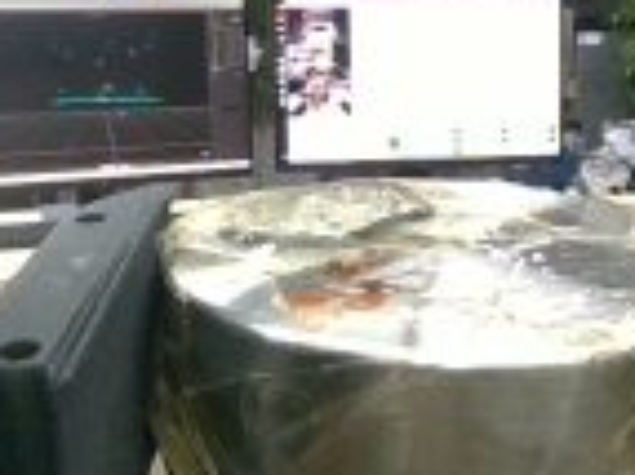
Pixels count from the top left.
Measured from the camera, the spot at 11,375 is 7.2 cm away.
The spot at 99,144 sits 174.7 cm from the camera.
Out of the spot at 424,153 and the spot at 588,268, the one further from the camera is the spot at 424,153.
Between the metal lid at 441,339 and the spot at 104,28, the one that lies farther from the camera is the spot at 104,28.
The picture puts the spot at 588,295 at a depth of 8.4 cm.
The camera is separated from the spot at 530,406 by 7.3 cm.
